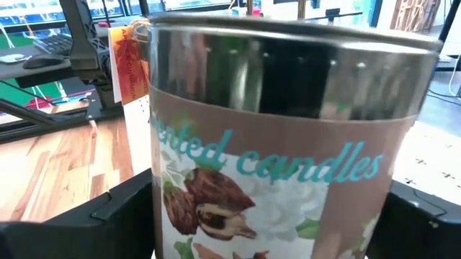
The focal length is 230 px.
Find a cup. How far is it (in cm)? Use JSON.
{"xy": [287, 98], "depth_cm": 4.7}
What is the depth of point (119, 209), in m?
0.063
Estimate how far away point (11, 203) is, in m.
0.333
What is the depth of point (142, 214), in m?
0.076
